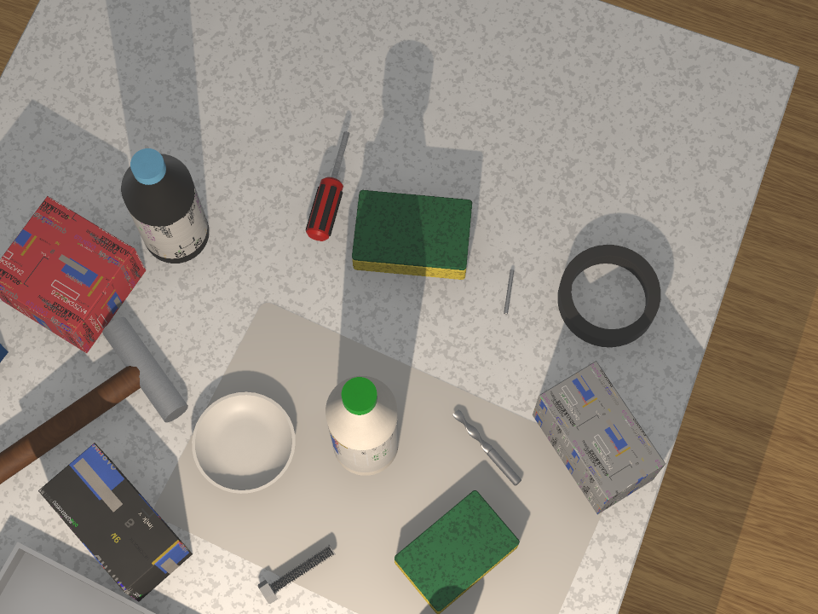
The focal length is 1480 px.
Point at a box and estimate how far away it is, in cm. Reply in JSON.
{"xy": [597, 437], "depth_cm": 134.2}
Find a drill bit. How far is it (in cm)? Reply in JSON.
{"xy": [488, 449], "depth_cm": 141.2}
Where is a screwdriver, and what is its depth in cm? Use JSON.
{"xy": [327, 200], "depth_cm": 147.2}
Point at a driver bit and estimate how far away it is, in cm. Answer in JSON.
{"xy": [509, 292], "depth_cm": 146.4}
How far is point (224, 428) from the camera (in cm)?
142.1
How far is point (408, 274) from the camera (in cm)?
147.0
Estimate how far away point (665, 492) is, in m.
2.127
